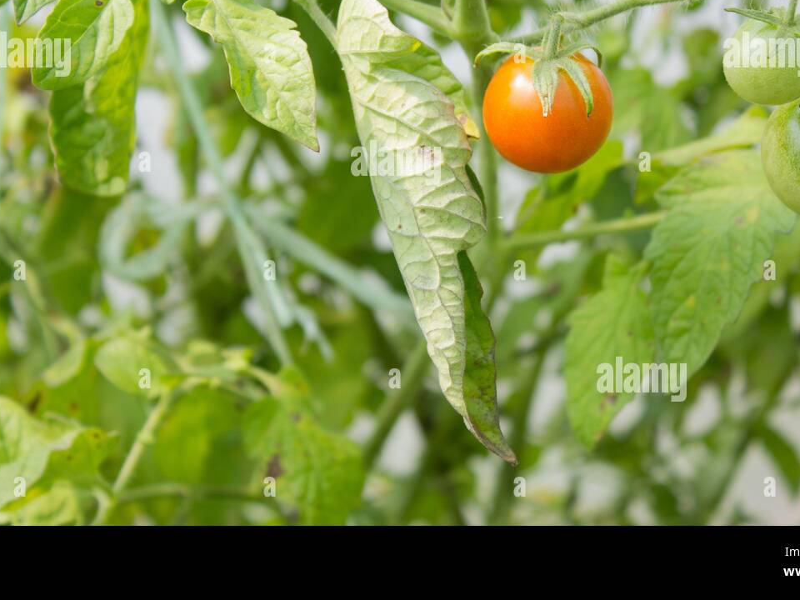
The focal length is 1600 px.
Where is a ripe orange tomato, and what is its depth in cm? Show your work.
Position in the image: (548, 130)
Edge pixels: (482, 112), (609, 123)
Apparent size = sqrt((609 - 482)^2 + (123 - 112)^2) = 127 px
True size: about 2.9 cm
Depth = focal length * true size / apparent size = 1600 * 2.9 / 127 = 36.5 cm
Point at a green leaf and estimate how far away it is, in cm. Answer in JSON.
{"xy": [417, 179], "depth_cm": 35.2}
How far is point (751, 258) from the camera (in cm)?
41.8
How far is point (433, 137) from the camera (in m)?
0.353
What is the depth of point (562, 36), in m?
0.376
